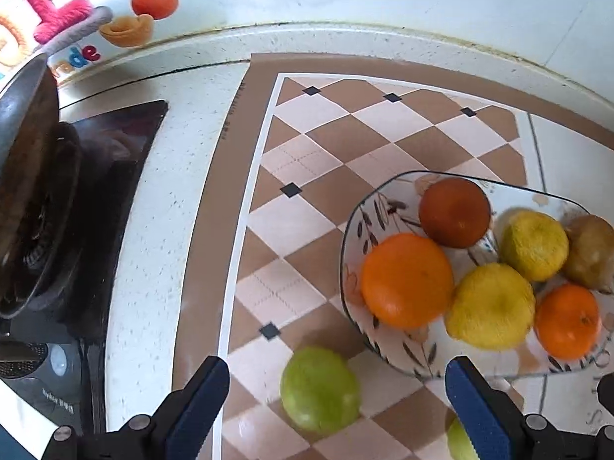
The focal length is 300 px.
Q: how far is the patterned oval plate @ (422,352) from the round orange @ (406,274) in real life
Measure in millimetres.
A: About 71 mm
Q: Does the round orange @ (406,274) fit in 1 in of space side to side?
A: No
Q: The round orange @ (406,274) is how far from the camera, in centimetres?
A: About 18.2 cm
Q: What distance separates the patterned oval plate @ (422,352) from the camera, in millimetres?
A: About 215 mm
